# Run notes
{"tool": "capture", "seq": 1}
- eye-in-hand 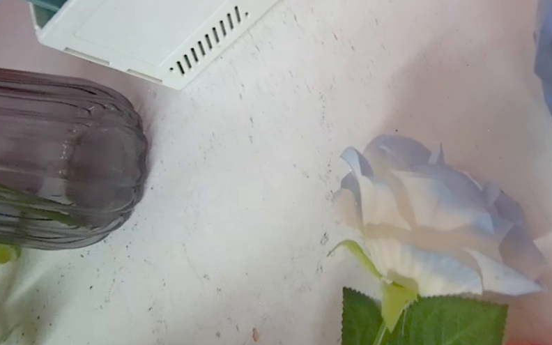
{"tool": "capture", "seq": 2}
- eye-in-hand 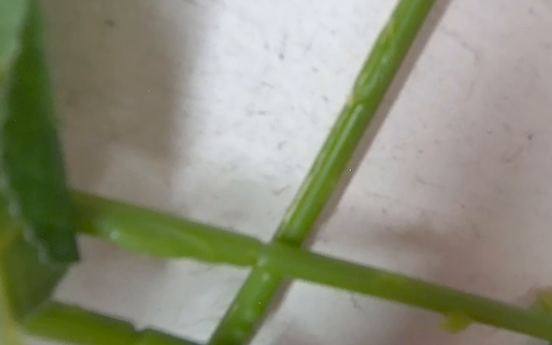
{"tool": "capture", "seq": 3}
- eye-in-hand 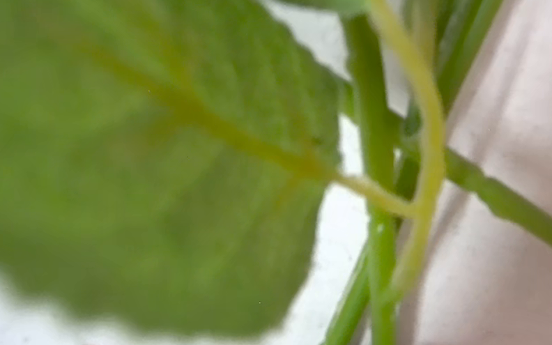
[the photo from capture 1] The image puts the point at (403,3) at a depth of 23.9 centimetres.
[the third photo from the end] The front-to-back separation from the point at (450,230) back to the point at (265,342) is 10.6 centimetres.
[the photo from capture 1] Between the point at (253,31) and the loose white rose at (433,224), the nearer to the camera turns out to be the loose white rose at (433,224).
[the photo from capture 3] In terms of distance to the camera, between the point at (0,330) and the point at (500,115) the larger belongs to the point at (0,330).
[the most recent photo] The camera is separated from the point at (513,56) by 7.7 centimetres.
